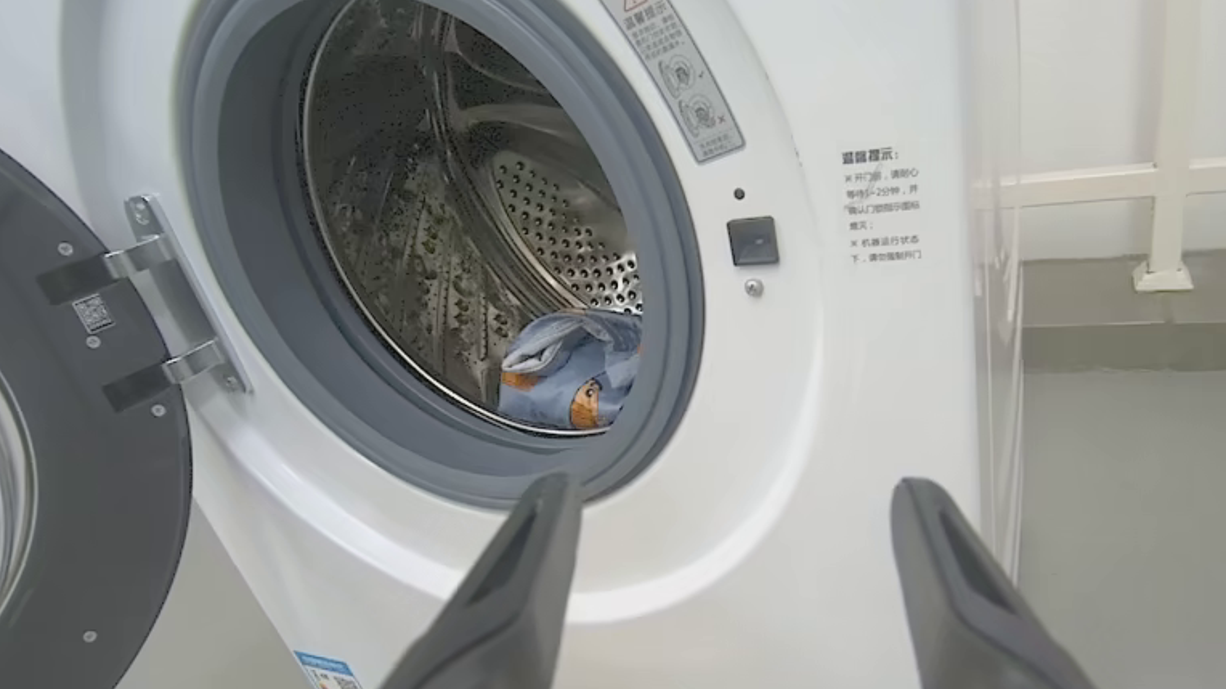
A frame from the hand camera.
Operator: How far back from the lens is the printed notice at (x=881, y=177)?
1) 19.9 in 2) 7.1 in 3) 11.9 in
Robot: 3) 11.9 in
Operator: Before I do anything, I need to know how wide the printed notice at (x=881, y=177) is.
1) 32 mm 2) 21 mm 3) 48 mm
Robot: 1) 32 mm
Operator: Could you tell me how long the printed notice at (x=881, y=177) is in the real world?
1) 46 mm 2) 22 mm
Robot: 1) 46 mm
